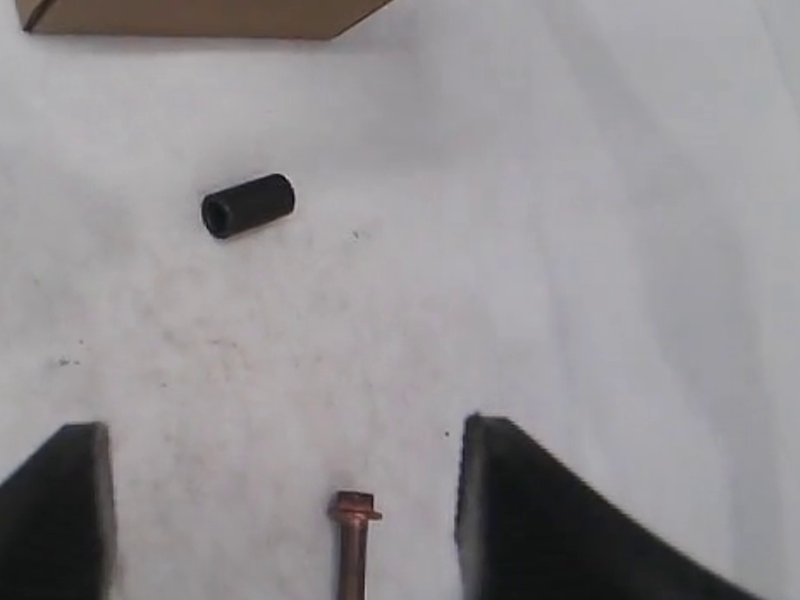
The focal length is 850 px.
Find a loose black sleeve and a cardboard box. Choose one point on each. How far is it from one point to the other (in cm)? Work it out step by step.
Loose black sleeve: at (246, 207), depth ≈ 30.9 cm
Cardboard box: at (210, 0), depth ≈ 30.0 cm
Offset across the image ≈ 7.3 cm
Depth offset = 30.9 - 30.0 = 0.9 cm
Straight-line distance = √(offset across the image² + depth offset²) = √(7.3² + 0.9²) = 7.4 cm
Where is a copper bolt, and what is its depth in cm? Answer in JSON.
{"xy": [350, 595], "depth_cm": 30.6}
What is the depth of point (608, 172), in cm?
47.5
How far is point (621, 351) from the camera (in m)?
0.444
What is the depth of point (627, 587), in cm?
7.5
